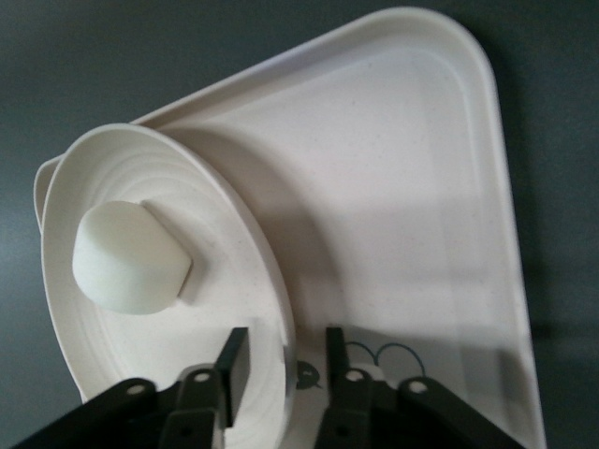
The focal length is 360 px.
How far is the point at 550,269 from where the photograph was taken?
11.6cm

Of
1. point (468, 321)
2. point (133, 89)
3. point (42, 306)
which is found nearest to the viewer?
point (468, 321)

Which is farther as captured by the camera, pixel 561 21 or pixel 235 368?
pixel 235 368

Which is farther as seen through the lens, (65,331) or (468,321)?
(65,331)

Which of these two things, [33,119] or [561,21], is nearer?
[561,21]

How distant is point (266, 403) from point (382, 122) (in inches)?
5.62

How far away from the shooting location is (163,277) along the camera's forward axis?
0.18 metres

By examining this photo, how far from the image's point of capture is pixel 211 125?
17.4 centimetres

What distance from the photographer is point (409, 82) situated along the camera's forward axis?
0.12 metres

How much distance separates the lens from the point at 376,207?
0.14m

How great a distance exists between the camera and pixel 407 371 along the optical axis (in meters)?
0.14

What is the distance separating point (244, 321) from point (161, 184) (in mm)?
84

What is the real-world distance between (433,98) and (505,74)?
22 mm

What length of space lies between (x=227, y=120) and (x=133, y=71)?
77 millimetres

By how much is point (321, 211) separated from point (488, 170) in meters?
0.06

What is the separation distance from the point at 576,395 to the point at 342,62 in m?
0.14

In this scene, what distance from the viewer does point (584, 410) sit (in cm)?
11.8

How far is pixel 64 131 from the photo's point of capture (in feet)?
0.80

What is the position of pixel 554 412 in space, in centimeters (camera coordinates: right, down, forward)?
(8.6, 6.4, 12.2)

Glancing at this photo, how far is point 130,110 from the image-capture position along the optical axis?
0.21 metres

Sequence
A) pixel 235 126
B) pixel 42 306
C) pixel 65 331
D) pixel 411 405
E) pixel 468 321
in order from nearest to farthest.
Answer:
pixel 411 405 → pixel 468 321 → pixel 235 126 → pixel 65 331 → pixel 42 306

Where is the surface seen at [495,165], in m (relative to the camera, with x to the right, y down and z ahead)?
(0.062, -0.019, 0.114)

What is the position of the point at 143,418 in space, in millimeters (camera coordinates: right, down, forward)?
(-47, 57, 106)
